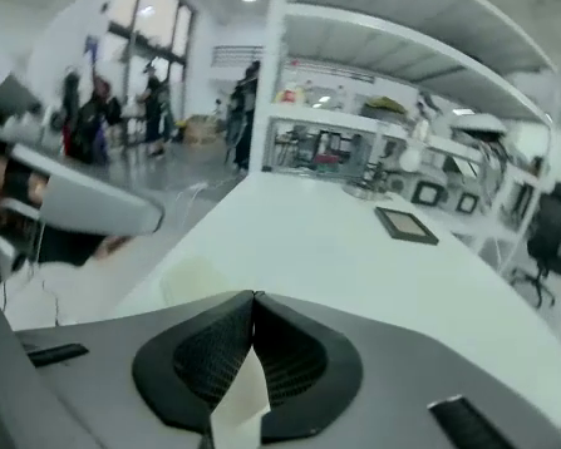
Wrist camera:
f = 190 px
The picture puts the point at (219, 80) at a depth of 14ft.
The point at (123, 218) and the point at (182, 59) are 22ft apart.
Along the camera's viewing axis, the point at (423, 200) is 3ft out.
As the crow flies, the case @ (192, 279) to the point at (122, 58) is 16ft.
